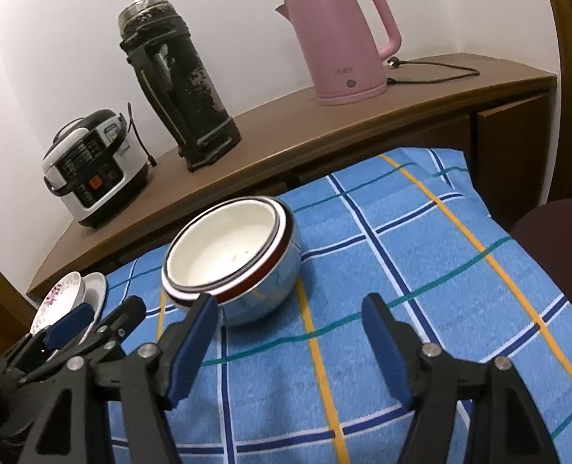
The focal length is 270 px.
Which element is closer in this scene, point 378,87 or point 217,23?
point 378,87

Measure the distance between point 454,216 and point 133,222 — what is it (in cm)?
43.5

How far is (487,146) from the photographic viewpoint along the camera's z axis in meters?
0.36

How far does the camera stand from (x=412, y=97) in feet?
1.15

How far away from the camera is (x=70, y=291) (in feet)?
1.15

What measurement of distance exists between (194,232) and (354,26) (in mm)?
416

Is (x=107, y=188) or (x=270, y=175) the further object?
(x=107, y=188)

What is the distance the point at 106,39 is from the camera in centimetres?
45.3

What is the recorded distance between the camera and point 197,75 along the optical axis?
0.36 m

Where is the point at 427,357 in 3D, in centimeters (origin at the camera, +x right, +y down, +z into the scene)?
(4.5, 4.0, 6.8)

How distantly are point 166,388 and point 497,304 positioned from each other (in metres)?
0.20

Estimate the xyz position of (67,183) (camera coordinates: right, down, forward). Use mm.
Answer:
(-410, -91, 365)

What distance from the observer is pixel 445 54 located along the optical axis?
1.908 ft

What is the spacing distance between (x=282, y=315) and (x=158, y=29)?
430mm

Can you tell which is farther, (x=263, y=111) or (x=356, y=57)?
(x=263, y=111)

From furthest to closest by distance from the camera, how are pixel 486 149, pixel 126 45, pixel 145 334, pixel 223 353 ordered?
pixel 486 149, pixel 126 45, pixel 145 334, pixel 223 353

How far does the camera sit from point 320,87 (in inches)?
17.03

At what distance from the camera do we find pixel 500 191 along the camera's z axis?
0.44 metres

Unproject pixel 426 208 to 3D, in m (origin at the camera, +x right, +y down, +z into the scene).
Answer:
(0.139, -0.023, 0.235)

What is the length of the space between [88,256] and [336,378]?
0.47 metres

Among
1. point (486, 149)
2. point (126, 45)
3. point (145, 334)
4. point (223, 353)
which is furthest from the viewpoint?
point (486, 149)

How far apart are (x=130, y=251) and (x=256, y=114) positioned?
41.6cm

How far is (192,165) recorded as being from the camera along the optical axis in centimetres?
42.5
